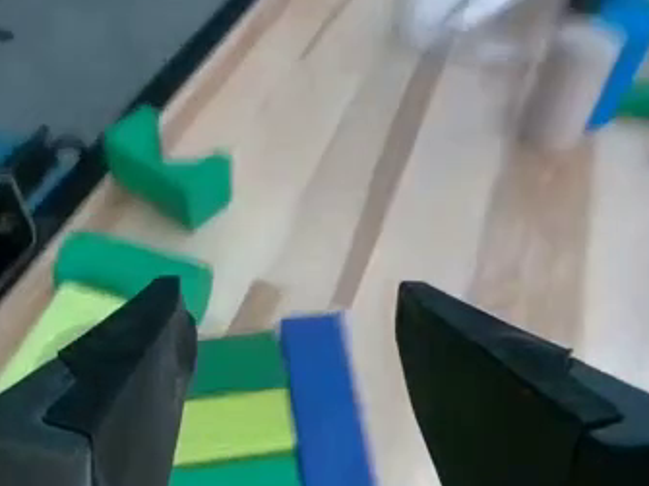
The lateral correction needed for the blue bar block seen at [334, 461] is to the right.
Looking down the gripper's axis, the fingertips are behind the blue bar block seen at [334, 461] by 6.8 cm.
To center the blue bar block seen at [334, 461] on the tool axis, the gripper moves 2.1 cm to the right and 9.9 cm down.
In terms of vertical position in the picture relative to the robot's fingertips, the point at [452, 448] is further down.
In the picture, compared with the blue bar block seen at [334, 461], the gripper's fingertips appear higher.
